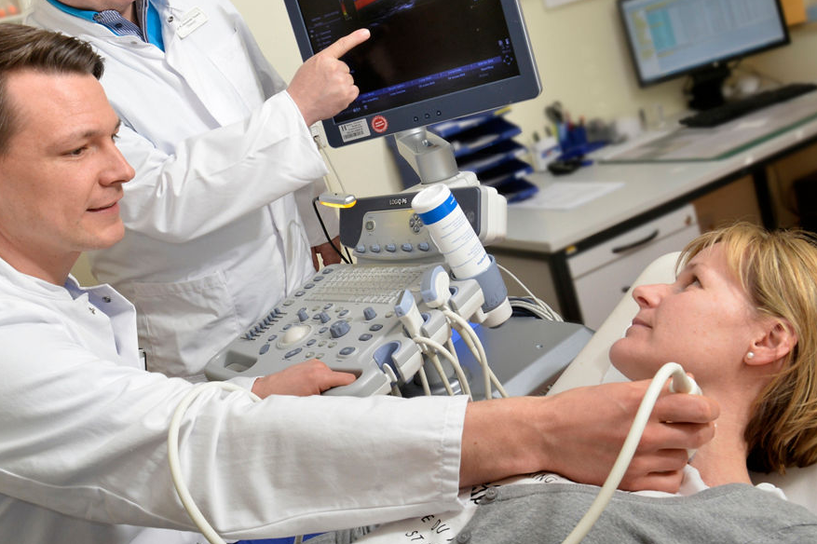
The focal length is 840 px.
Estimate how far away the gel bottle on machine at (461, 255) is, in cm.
120.3
